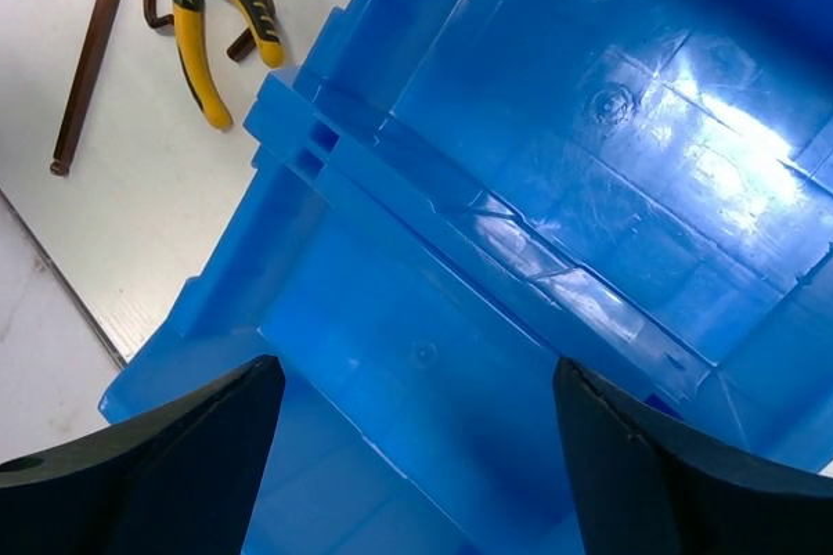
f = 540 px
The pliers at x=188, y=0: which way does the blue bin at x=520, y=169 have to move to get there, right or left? Left
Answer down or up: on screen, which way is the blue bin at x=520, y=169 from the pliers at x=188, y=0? Down
